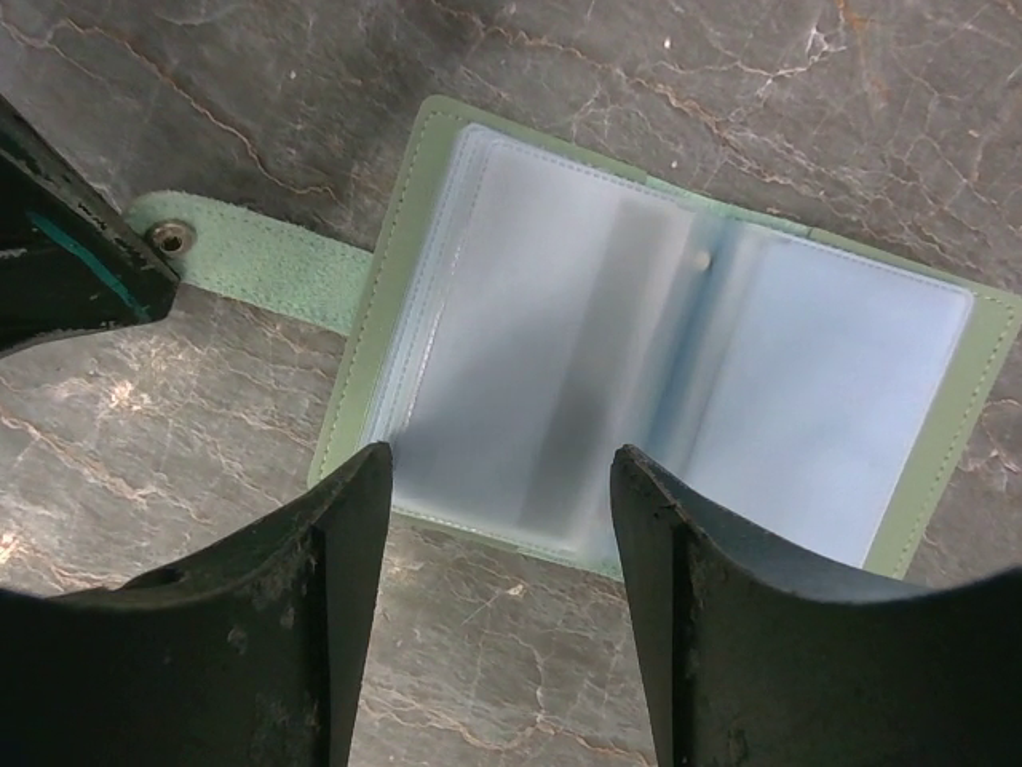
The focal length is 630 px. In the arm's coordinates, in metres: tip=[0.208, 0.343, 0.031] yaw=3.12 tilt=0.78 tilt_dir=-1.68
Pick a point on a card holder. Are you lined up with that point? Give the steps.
Card holder: pixel (586, 315)
Going straight down, the gripper lands at: (494, 445)
Offset right in the image ≈ 0.024 m
Offset up in the image ≈ 0.035 m
Image right, in the arm's axes = (cos(yaw), sin(yaw)) = (cos(3.12), sin(3.12)) = (-1.000, 0.022)
Image up, in the arm's axes = (-sin(yaw), cos(yaw)) = (-0.022, -1.000)
Move = offset right × image right + offset up × image up = 0.024 × (-1.000, 0.022) + 0.035 × (-0.022, -1.000) = (-0.025, -0.034) m
New position = tip + move = (0.208, 0.343) + (-0.025, -0.034) = (0.183, 0.309) m
Distance to move = √((-0.025)² + (-0.034)²) = 0.042 m
Lined up (within 0.02 m)? 0.042 ≥ 0.02, so no
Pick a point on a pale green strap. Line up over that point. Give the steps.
Pale green strap: pixel (264, 262)
Going straight down, the gripper lands at: (494, 445)
Offset right in the image ≈ -0.056 m
Offset up in the image ≈ 0.048 m
Image right, in the arm's axes = (cos(yaw), sin(yaw)) = (cos(3.12), sin(3.12)) = (-1.000, 0.022)
Image up, in the arm's axes = (-sin(yaw), cos(yaw)) = (-0.022, -1.000)
Move = offset right × image right + offset up × image up = -0.056 × (-1.000, 0.022) + 0.048 × (-0.022, -1.000) = (0.055, -0.049) m
New position = tip + move = (0.208, 0.343) + (0.055, -0.049) = (0.263, 0.294) m
Distance to move = √(0.055² + (-0.049)²) = 0.074 m
Lined up to begin with (within 0.02 m)? 0.074 ≥ 0.02, so no
